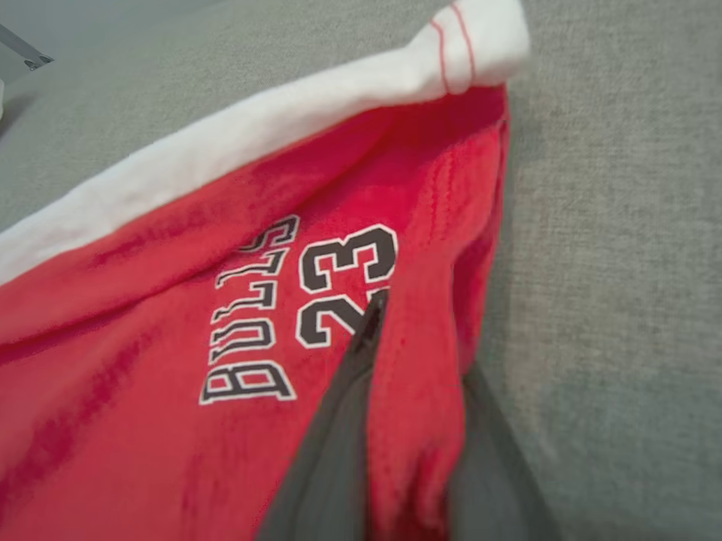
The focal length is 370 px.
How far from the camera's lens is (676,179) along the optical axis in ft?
0.26

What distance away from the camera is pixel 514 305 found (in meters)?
0.09

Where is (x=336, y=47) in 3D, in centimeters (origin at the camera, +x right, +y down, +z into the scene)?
(-1.0, -9.5, 15.7)

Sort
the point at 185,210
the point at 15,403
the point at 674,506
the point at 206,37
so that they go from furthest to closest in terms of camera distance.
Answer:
the point at 206,37 → the point at 15,403 → the point at 185,210 → the point at 674,506

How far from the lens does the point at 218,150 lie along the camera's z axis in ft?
0.32

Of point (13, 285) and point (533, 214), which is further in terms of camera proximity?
point (13, 285)

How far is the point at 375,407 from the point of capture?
0.07 m

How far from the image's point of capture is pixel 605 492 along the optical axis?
68 mm

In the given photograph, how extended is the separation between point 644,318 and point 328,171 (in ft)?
0.28

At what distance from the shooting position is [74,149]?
22.8 centimetres

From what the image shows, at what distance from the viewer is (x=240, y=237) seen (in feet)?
0.38

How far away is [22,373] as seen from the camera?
0.460ft

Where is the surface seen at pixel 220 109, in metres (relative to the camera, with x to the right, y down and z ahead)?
(-0.063, -0.073, 0.172)

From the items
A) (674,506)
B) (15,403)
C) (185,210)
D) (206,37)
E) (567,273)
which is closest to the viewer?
(674,506)

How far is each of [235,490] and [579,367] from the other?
84 millimetres

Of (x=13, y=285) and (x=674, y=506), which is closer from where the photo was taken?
(x=674, y=506)

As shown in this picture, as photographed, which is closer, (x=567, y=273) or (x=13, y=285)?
(x=567, y=273)

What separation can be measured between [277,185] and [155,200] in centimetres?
3.6

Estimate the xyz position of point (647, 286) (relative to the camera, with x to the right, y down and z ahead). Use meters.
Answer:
(0.064, 0.004, 0.076)

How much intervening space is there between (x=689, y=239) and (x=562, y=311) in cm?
3.2

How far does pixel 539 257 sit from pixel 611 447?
44 mm

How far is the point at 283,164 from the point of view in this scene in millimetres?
100

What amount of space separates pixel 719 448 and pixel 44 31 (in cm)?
107.4
